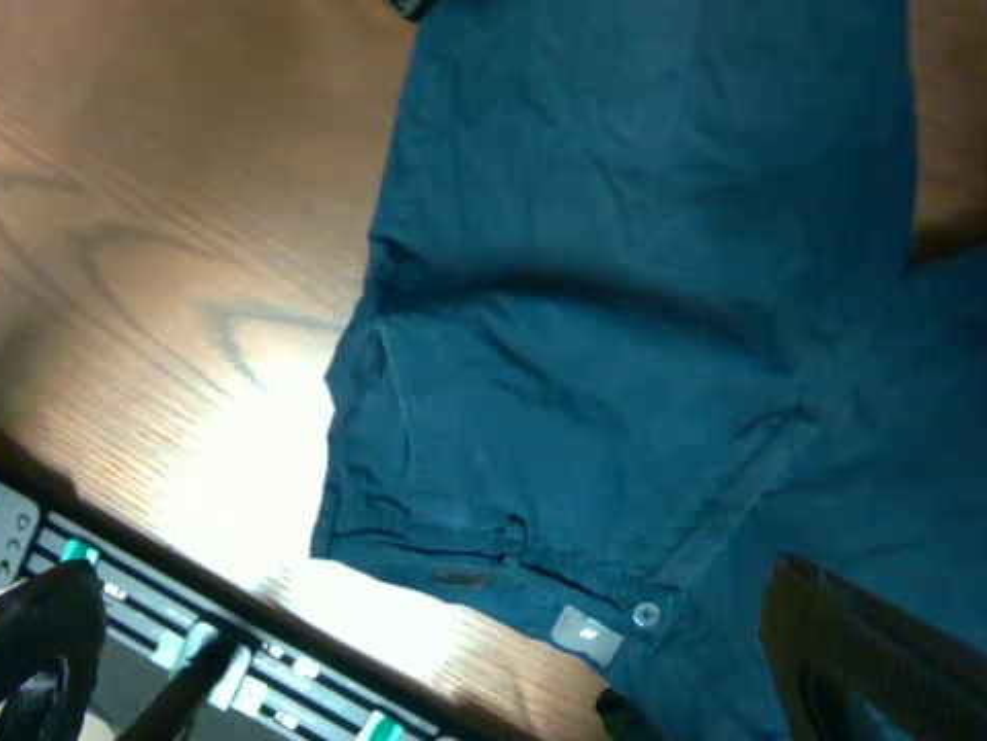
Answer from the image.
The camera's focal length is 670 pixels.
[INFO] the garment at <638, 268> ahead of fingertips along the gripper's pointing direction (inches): 12
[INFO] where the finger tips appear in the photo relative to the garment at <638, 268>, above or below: below
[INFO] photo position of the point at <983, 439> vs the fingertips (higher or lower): higher
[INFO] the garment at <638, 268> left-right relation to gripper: right
